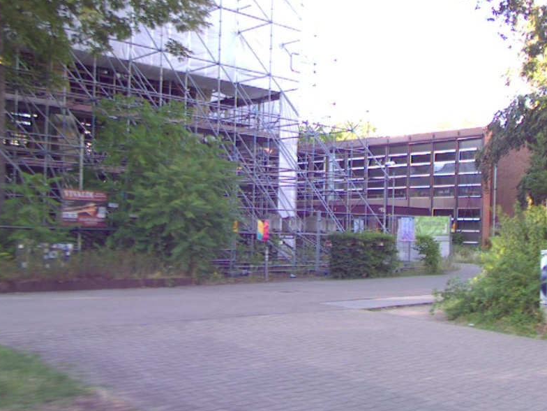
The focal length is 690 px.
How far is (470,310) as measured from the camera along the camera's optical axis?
39.0ft

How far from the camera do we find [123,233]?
16777mm

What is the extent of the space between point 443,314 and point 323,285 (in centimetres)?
455

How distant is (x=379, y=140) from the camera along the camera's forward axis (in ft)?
174

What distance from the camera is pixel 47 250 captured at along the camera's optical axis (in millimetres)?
14042

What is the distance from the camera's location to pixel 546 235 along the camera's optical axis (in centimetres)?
1252

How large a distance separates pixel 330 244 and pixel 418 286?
143 inches

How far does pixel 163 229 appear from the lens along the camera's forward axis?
16.3 meters

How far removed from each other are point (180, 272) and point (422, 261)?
12789 mm

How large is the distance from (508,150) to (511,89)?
3.39 m

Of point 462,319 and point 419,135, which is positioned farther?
point 419,135

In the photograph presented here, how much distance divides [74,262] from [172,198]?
285 centimetres

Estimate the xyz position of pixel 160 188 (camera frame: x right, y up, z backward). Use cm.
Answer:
(-269, 38, -1627)

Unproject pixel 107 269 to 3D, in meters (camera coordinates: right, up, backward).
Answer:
(-3.58, -1.32, -14.67)

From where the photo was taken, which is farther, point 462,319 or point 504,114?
point 504,114

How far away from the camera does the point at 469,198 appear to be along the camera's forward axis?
4772 centimetres

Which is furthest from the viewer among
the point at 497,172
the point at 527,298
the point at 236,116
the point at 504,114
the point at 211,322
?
the point at 497,172

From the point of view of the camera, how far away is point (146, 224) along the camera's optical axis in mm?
15999

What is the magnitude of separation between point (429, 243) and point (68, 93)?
13933mm

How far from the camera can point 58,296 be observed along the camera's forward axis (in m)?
12.2

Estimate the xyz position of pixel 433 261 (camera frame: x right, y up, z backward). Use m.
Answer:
(5.28, -1.79, -23.19)

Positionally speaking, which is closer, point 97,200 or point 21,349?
point 21,349

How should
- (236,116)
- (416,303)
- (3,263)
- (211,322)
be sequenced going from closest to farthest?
(211,322) < (3,263) < (416,303) < (236,116)
